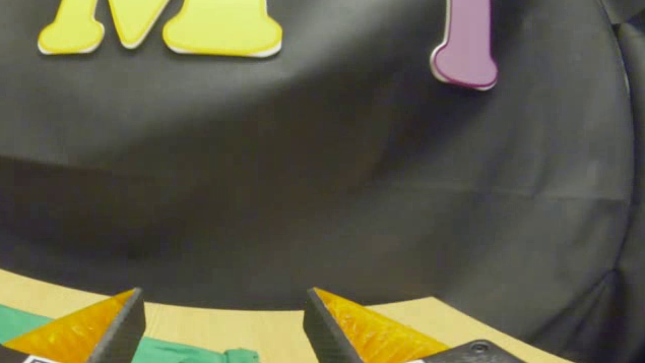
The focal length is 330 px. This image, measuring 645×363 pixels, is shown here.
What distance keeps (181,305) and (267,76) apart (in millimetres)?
367

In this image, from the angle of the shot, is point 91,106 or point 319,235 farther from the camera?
point 319,235

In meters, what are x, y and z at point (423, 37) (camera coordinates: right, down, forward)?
(0.158, -0.221, 0.407)

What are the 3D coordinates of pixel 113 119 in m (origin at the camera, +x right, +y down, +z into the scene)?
(-0.249, -0.084, 0.325)

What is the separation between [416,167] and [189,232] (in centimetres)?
32.2

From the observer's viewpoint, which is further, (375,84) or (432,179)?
(432,179)

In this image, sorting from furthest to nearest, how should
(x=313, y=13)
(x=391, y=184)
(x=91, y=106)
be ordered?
(x=391, y=184), (x=313, y=13), (x=91, y=106)

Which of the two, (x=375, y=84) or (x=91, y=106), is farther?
(x=375, y=84)

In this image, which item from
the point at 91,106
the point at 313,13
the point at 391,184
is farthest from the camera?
the point at 391,184

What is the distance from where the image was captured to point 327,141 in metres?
0.408

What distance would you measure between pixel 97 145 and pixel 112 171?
42 mm

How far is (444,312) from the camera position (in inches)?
17.58

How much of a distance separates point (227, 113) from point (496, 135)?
1.351ft

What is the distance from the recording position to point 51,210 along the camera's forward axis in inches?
12.45

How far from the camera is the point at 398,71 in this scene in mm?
411

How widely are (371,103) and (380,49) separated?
0.084 m

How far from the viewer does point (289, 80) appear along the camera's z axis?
0.376 metres

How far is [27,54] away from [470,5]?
67.5cm

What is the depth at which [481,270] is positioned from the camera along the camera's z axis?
0.484 m

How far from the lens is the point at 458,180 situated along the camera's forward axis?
468 mm

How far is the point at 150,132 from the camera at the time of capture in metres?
0.340

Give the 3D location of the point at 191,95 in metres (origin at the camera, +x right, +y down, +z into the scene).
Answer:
(-0.152, -0.117, 0.348)

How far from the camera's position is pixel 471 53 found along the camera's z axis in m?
0.424
